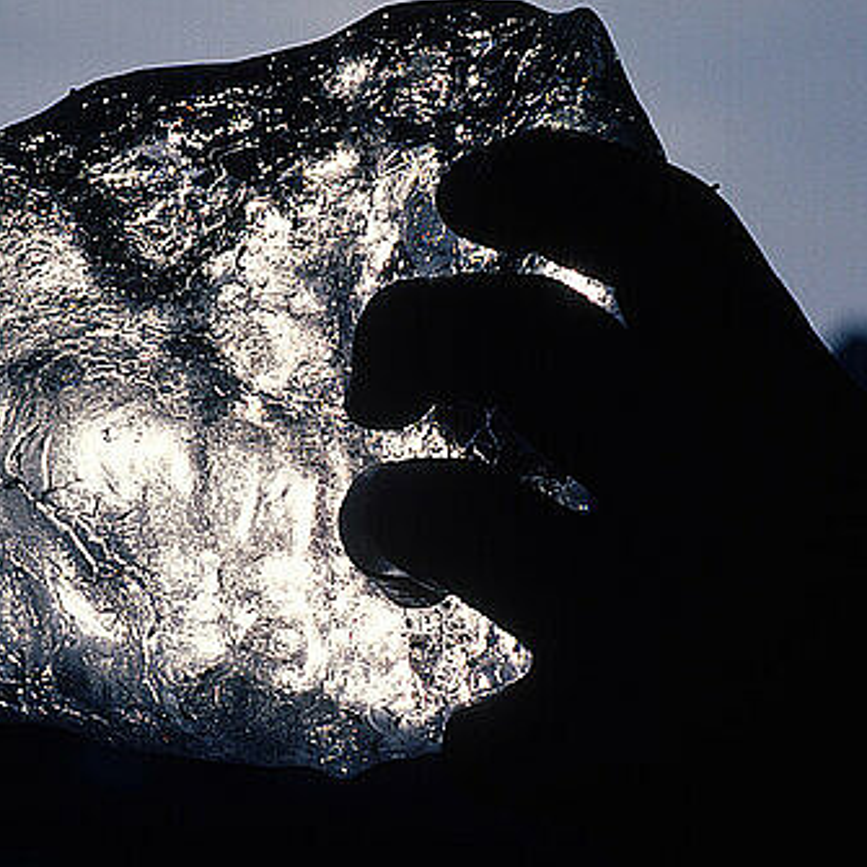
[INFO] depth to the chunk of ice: 0.334 meters.
